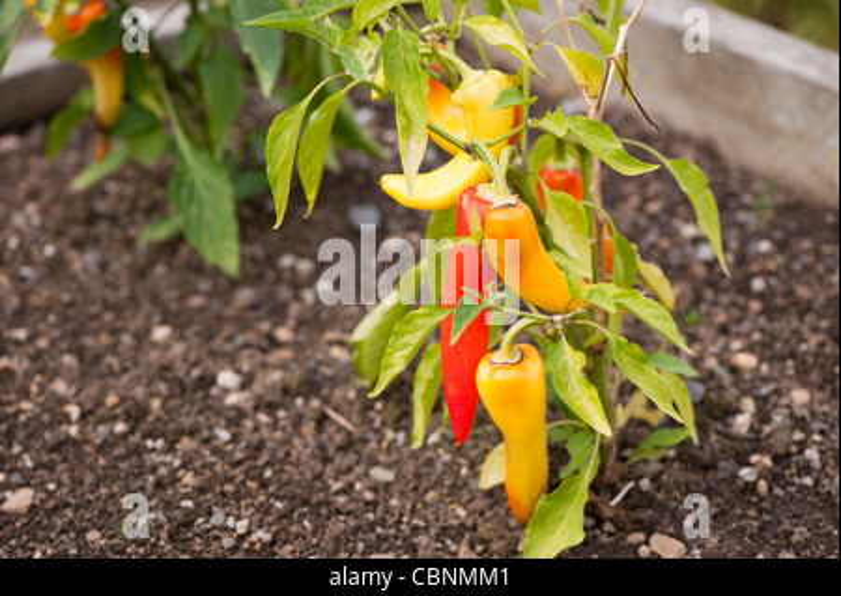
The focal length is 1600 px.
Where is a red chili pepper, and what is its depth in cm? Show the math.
Position in the image: (477, 331)
Endpoints: (458, 443), (471, 187)
Size in pixels = √((471 - 458)² + (443 - 187)²) = 256 px
Real size ≈ 14.2 cm
Depth = focal length × real size / size in pixels = 1600 × 14.2 / 256 = 88.8 cm
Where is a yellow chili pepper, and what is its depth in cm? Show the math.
Position in the image: (518, 423)
Endpoints: (514, 346), (527, 522)
Size in pixels = √((527 - 514)² + (522 - 346)²) = 176 px
Real size ≈ 9.8 cm
Depth = focal length × real size / size in pixels = 1600 × 9.8 / 176 = 89.1 cm
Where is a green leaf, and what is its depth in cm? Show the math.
Position in the image: (408, 98)
Endpoints: (400, 28), (410, 193)
Size in pixels = √((410 - 400)² + (193 - 28)²) = 165 px
Real size ≈ 8.4 cm
Depth = focal length × real size / size in pixels = 1600 × 8.4 / 165 = 81.5 cm
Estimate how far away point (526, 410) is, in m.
0.887
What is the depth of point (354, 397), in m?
1.149
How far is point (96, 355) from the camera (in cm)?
120.5
